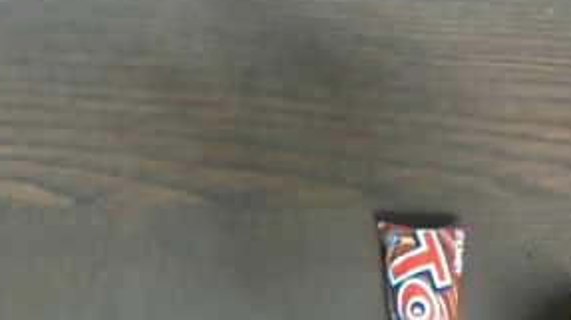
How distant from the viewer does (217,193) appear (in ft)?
1.203

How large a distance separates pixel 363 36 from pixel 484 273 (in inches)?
6.41

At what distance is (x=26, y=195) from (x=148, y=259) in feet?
0.251

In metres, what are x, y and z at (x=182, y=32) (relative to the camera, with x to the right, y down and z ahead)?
(-0.062, -0.077, 0.405)

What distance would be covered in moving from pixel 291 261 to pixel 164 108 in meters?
0.117

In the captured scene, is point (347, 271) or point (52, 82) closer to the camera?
point (347, 271)

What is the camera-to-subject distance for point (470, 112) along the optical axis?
15.31 inches

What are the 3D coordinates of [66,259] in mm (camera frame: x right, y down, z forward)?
(-116, 54, 352)

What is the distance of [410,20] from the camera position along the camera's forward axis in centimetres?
41.2

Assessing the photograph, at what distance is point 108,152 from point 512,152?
236mm

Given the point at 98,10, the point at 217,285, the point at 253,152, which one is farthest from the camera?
the point at 98,10

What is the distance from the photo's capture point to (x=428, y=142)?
381mm

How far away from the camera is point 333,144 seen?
37.9 centimetres

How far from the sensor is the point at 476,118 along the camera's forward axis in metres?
0.388

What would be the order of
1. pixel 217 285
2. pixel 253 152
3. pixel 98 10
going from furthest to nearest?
pixel 98 10, pixel 253 152, pixel 217 285

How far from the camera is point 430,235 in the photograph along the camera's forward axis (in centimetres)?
33.3

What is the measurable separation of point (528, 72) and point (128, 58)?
0.246m

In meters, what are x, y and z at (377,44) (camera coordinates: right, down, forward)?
(0.058, -0.071, 0.405)

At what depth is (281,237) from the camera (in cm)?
35.8

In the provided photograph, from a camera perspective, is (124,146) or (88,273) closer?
(88,273)

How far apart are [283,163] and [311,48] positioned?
0.078m

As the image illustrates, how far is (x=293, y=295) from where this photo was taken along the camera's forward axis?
346 mm
